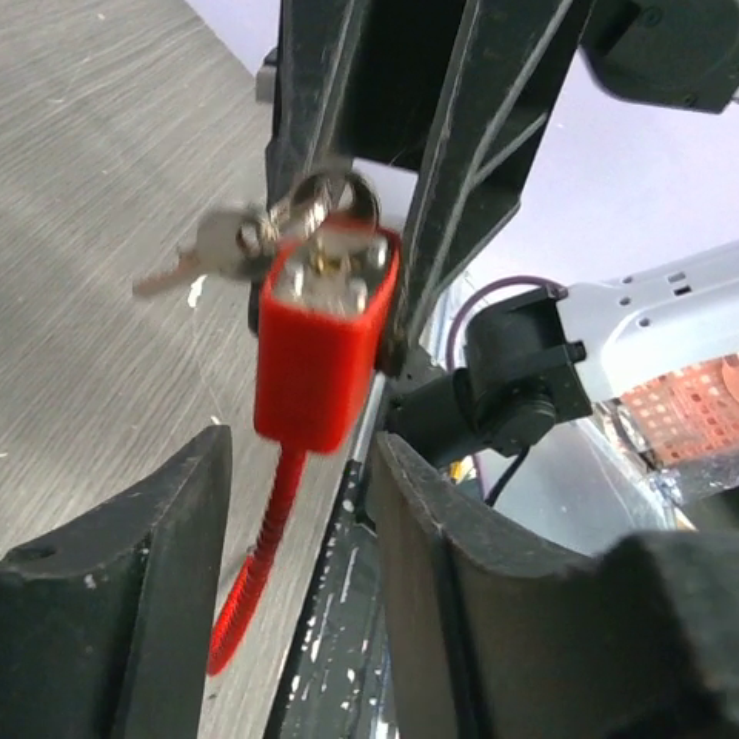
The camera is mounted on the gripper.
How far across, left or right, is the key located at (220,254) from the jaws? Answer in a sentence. The lateral shift required before the jaws line up with the key located at (220,254) is 0.5 in left.
